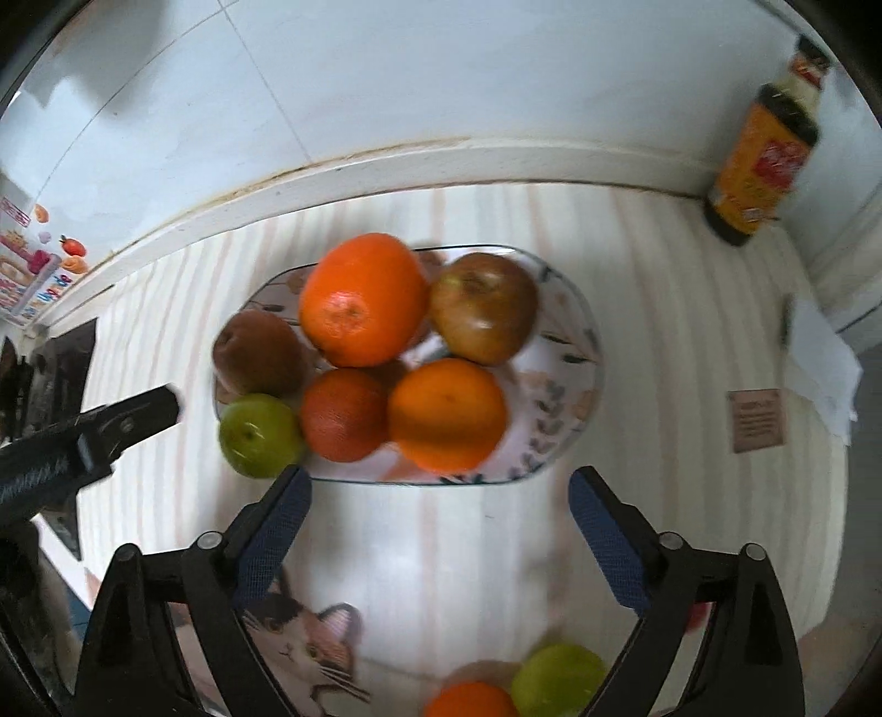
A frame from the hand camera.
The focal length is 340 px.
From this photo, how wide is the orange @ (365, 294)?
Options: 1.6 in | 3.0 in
3.0 in
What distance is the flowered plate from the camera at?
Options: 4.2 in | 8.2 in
8.2 in
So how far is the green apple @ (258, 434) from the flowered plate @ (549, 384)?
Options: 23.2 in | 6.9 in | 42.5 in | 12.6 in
6.9 in
